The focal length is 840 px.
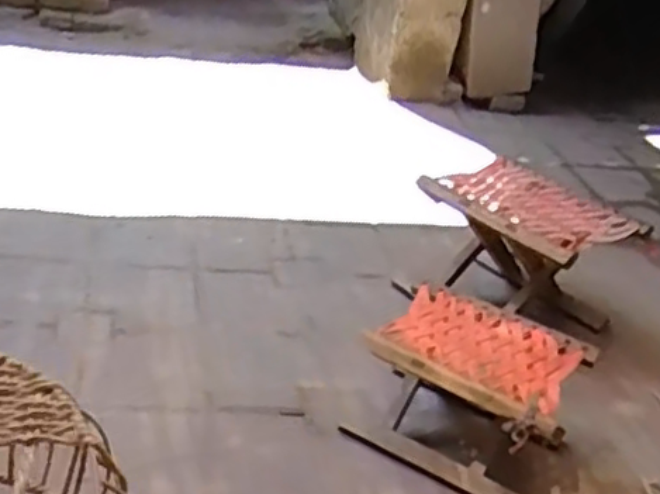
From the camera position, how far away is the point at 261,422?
4.215 feet

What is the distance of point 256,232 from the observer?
1776 mm

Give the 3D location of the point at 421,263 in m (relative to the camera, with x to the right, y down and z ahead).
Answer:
(0.184, 0.037, 1.785)

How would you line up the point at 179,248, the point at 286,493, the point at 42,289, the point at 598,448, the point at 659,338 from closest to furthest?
the point at 286,493 < the point at 598,448 < the point at 42,289 < the point at 179,248 < the point at 659,338

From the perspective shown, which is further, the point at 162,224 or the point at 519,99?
the point at 519,99

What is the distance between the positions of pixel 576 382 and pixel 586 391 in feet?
0.074

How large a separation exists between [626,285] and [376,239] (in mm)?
597

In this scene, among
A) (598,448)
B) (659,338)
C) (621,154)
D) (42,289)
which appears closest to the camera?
(598,448)

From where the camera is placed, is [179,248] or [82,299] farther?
[179,248]

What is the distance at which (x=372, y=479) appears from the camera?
1.223 metres

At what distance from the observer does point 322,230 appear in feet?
5.937

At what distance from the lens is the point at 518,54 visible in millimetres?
2705

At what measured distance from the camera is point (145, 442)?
117.5 centimetres

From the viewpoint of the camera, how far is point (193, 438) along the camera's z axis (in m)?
1.207

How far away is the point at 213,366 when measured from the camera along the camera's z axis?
1.369 meters

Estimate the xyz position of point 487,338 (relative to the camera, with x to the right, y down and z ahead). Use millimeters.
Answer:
(226, 136, 1274)

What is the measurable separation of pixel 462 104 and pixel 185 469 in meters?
1.875

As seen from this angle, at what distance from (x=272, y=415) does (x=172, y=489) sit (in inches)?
9.51

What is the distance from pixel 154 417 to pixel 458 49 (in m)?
1.786

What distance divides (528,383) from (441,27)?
1.610 meters

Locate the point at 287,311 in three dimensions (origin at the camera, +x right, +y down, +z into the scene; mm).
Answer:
(-80, 122, 1579)

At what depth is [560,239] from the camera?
4.972ft

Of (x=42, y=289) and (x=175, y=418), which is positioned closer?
(x=175, y=418)
